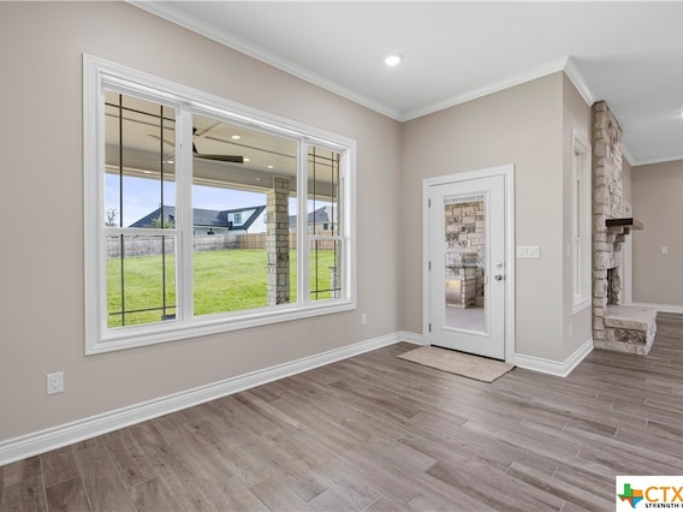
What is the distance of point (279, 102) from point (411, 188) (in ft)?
6.77

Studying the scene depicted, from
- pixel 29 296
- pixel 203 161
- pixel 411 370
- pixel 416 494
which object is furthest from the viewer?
pixel 411 370

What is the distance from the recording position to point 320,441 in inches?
89.9

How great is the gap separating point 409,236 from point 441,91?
1.74m

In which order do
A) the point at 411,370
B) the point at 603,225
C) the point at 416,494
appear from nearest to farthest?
the point at 416,494 → the point at 411,370 → the point at 603,225

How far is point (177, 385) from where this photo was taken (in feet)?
8.89

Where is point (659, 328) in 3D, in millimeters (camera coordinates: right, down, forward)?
(4789, 1094, 5408)

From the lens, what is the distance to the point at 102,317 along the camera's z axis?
2.41 metres

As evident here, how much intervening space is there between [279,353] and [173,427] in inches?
44.4

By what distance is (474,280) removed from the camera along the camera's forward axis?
4149 mm

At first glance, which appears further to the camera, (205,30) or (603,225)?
(603,225)

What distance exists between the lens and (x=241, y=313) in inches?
127

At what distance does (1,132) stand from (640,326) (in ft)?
19.4

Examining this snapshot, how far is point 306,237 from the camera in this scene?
12.2ft

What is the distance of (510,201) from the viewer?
148 inches

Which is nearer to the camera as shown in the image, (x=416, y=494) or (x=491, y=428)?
(x=416, y=494)

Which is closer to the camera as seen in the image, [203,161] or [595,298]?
[203,161]

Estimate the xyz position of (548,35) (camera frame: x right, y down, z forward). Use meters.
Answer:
(1.74, -1.85, 3.00)

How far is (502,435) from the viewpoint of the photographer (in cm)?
234

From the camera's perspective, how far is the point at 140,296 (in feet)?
8.75

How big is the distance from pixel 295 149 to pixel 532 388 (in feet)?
10.4

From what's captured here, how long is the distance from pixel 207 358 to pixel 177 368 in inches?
9.5

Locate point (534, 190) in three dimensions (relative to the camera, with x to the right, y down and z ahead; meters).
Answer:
(1.94, -0.66, 3.60)
